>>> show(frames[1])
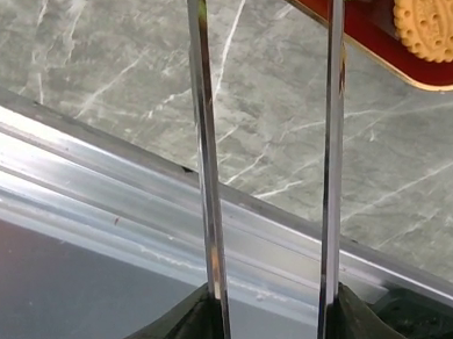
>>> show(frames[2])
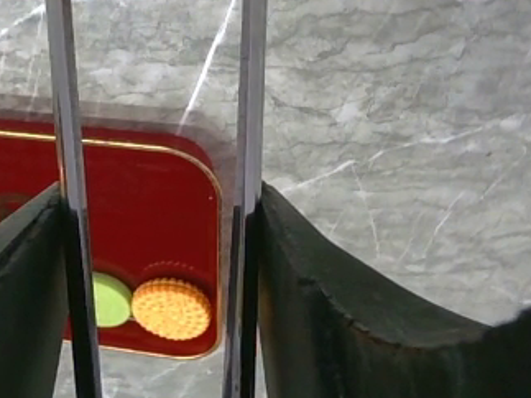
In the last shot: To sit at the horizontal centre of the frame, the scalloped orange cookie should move right.
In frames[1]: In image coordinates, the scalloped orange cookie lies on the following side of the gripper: right.
